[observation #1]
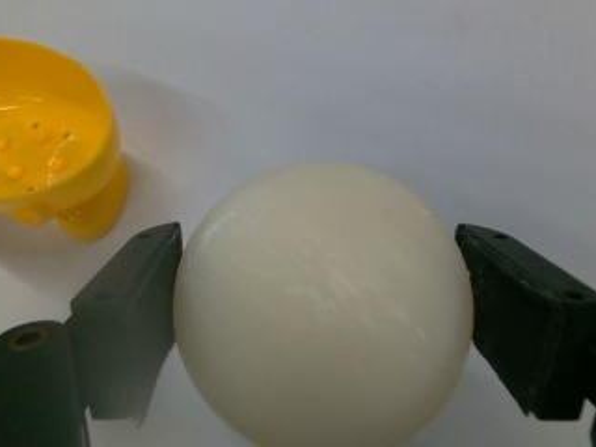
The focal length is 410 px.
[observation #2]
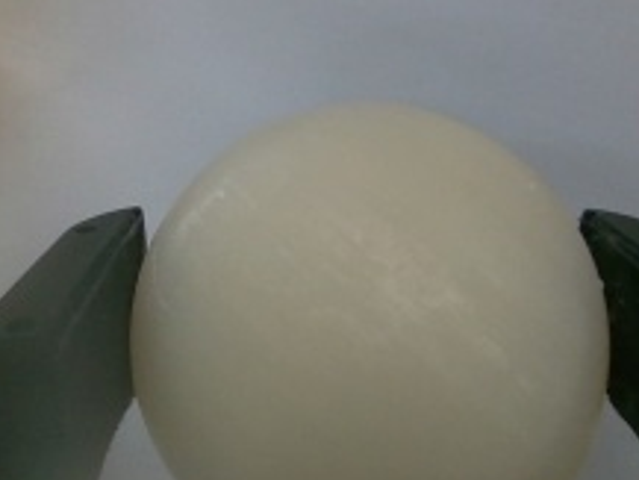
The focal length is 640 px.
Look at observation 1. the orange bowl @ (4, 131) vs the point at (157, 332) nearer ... The point at (157, 332)
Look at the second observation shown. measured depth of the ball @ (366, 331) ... 75 millimeters
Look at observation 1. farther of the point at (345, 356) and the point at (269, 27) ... The point at (269, 27)
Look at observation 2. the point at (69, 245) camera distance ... 85 millimeters
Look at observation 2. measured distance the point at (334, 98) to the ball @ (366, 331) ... 111 millimeters
